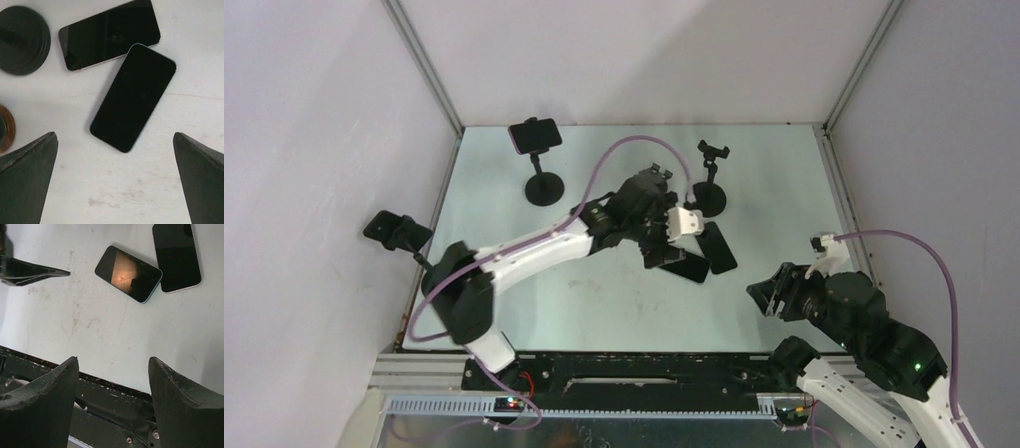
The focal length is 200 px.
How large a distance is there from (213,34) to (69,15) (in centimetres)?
21.3

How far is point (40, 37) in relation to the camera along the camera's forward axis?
12.27 inches

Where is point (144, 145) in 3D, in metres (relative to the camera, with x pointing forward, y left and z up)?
(0.287, -0.047, -0.049)

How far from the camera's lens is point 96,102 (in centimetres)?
30.4

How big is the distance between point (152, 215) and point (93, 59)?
24.2 cm

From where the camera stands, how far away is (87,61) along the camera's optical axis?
29.9cm

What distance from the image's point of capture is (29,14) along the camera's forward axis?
1.030 feet

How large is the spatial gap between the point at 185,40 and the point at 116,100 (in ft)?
0.411

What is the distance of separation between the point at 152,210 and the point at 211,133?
137 millimetres

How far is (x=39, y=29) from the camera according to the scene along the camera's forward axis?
31.1cm

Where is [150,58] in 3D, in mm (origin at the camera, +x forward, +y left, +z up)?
(277, -53, 73)

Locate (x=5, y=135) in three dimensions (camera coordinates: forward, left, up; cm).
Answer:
(33.5, 17.6, -3.9)

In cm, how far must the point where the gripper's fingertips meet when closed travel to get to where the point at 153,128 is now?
14.7

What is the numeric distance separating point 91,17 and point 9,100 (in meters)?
0.193

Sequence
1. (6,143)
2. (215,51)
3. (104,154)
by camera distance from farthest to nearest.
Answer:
(6,143) > (104,154) > (215,51)

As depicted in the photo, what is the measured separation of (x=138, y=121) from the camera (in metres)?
0.284

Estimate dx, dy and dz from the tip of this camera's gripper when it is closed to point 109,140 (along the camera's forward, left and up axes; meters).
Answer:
(0.145, 0.004, -0.024)

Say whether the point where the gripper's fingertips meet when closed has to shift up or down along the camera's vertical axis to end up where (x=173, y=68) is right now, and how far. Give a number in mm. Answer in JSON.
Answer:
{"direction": "up", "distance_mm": 77}

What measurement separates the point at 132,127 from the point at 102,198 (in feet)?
0.393

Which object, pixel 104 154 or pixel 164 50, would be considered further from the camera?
pixel 104 154

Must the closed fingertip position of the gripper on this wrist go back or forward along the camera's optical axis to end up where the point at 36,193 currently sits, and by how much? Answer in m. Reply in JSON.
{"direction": "back", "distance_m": 0.038}

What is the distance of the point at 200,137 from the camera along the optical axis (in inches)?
10.59

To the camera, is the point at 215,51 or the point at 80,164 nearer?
the point at 215,51

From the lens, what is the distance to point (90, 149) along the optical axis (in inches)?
12.13

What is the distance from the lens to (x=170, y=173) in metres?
0.279

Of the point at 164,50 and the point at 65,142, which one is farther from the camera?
the point at 65,142

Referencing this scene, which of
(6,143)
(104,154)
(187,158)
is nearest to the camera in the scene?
(187,158)
